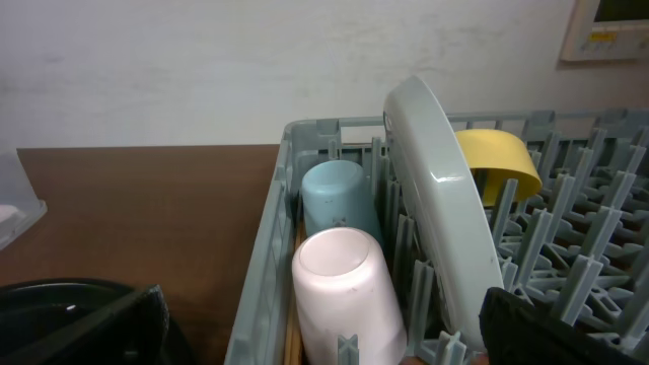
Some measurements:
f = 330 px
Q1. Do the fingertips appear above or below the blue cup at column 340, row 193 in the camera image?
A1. Below

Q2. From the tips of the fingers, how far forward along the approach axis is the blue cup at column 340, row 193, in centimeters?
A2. Approx. 17.5 cm

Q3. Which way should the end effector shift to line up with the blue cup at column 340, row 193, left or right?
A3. Right

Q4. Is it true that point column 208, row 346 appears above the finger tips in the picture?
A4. No

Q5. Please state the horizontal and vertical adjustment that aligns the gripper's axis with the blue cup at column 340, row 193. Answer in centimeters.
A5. Right 1.4 cm and down 5.2 cm

